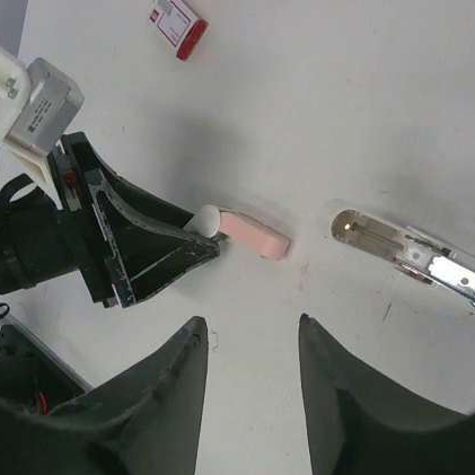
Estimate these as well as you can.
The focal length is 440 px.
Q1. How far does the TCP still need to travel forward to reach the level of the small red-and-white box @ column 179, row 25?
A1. Still 34.0 centimeters.

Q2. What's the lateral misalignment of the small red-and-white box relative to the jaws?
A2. I'd say 6.9 centimeters left.

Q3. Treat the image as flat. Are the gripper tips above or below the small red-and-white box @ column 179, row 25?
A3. The gripper tips appear below the small red-and-white box @ column 179, row 25 in the image.

